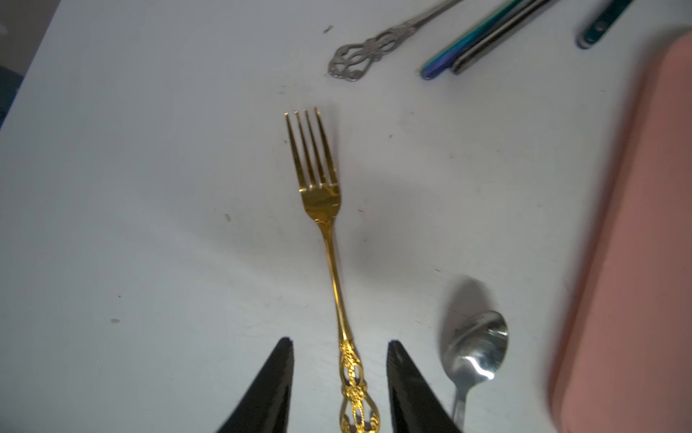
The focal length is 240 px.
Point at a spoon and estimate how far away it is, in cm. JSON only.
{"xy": [473, 345], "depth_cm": 14.7}
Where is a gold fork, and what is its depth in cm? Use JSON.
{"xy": [326, 232], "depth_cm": 16.5}
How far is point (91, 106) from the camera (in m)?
0.179
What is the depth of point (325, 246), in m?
0.165
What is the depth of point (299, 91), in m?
0.173
